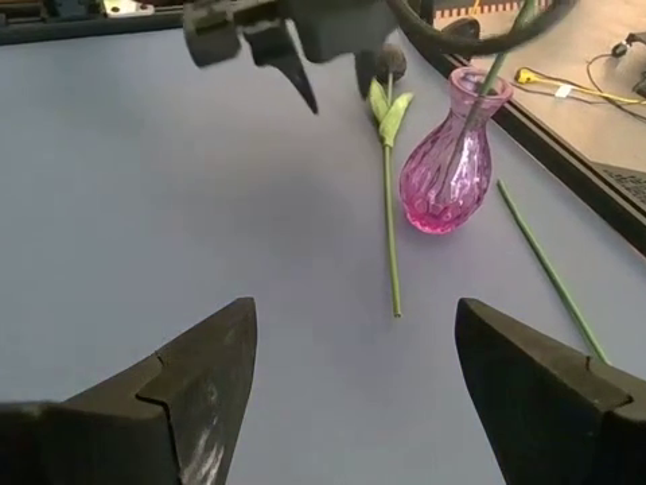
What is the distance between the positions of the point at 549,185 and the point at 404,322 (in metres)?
0.204

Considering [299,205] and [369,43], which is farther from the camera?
[299,205]

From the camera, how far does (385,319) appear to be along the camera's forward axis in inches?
10.68

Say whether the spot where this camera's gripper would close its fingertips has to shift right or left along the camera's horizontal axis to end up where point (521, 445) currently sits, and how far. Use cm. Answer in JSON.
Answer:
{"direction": "right", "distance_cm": 2.6}

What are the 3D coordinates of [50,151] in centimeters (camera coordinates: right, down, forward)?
(-22.1, -7.4, 34.6)

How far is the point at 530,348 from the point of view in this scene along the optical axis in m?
0.077

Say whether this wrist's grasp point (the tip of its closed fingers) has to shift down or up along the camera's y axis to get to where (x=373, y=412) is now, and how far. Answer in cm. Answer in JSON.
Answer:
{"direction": "down", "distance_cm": 7.2}

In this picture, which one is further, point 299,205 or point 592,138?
point 592,138

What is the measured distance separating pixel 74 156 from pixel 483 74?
308 millimetres

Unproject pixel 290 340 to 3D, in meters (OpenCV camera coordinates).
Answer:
(-0.020, 0.058, 0.257)

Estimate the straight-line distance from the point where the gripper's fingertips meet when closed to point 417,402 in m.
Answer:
0.153

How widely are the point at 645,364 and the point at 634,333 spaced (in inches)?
0.86

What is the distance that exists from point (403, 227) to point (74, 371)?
0.232 metres

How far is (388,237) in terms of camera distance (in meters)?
0.315

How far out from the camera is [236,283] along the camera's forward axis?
0.919 feet

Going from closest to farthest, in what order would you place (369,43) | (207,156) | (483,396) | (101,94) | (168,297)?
(483,396), (369,43), (168,297), (207,156), (101,94)

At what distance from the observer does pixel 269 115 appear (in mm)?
405

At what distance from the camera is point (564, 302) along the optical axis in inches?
11.47

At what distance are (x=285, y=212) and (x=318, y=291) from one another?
0.074 m

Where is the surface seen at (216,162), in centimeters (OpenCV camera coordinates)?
(-8.8, -6.6, 35.5)

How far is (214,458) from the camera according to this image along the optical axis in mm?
77

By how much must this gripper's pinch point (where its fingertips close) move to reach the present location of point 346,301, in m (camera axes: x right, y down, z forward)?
(0.006, 0.018, 0.170)

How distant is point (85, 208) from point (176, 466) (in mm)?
297

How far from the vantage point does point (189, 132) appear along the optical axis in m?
0.377

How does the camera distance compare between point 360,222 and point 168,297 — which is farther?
point 360,222

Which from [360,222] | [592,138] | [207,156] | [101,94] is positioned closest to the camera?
[360,222]

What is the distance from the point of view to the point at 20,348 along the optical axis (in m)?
0.239
